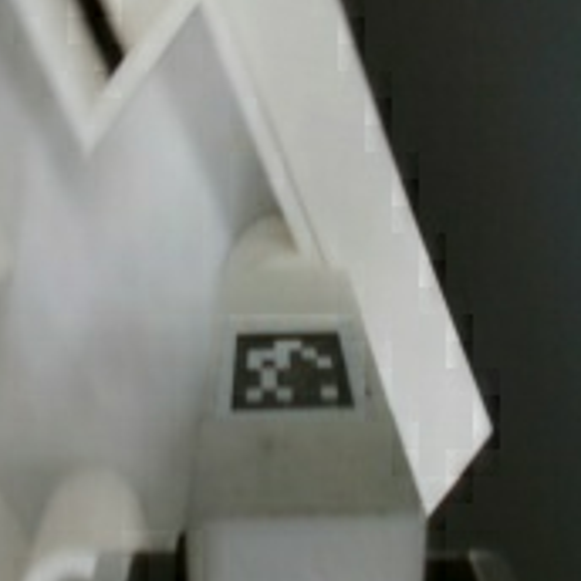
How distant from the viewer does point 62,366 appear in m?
0.152

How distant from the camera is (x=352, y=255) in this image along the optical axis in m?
0.130

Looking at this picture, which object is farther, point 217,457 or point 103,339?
point 103,339

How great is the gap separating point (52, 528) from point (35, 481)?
2.0 centimetres

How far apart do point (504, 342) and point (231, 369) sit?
0.113 metres

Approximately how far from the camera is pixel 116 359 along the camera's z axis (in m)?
0.154

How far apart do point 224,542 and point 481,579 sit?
0.041 meters

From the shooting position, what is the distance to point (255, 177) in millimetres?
151

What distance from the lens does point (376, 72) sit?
152 millimetres

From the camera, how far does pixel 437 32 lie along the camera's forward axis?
153 mm

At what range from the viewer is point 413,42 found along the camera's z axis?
0.500 feet

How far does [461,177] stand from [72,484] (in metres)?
0.124

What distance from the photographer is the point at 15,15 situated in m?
0.136

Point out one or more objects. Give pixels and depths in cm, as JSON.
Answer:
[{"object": "slab", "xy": [82, 241], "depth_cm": 14.7}, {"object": "leg block", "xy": [295, 444], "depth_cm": 7.6}]

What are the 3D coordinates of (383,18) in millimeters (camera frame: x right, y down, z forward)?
(26, -42, 150)

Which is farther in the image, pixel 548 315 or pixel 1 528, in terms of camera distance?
pixel 548 315

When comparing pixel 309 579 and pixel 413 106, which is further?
pixel 413 106

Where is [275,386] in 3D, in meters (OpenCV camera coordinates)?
(-0.002, 0.009, 0.086)
